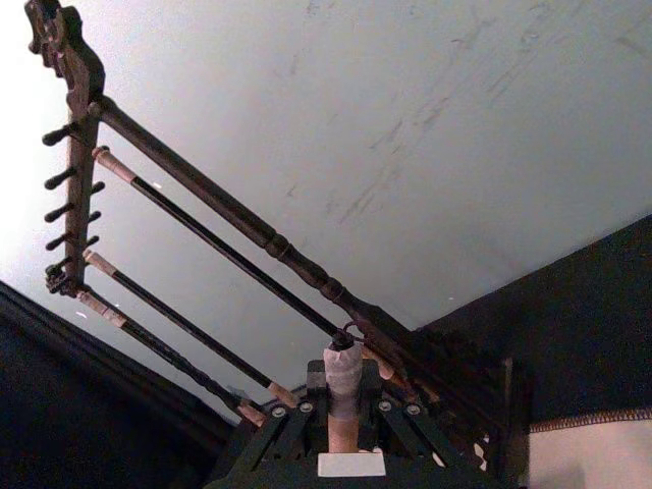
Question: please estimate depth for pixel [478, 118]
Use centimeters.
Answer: I'd say 30.0 cm.

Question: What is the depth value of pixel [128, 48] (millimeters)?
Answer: That's 377 mm.

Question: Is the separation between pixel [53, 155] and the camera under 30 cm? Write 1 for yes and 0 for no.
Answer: 0

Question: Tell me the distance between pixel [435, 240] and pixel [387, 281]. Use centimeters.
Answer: It comes to 8.9 cm.

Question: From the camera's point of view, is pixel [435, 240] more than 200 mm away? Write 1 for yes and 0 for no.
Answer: 1

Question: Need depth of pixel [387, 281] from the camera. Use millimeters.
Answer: 461 mm from the camera.

